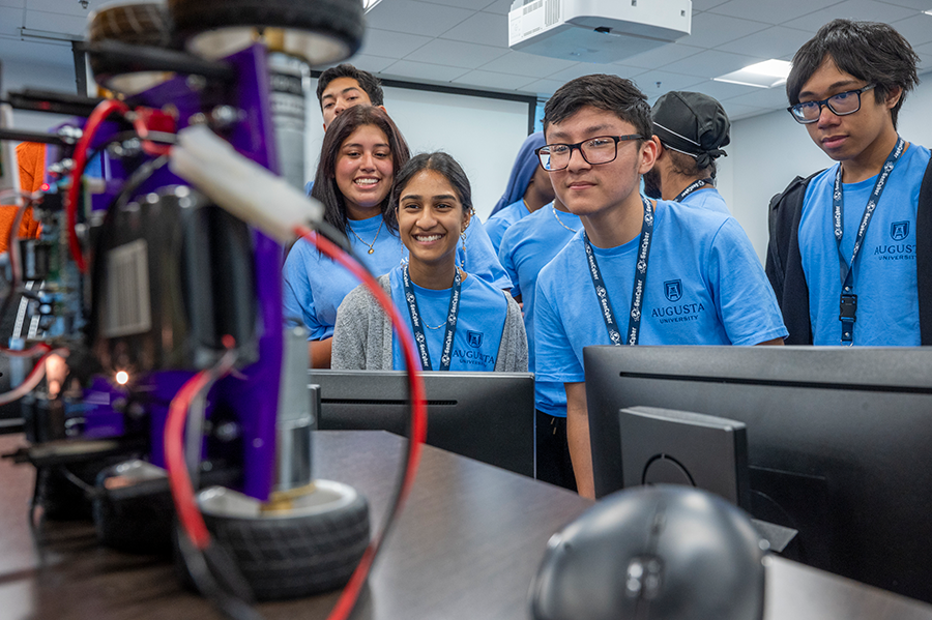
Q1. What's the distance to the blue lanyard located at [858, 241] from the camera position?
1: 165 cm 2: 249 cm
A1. 1: 165 cm

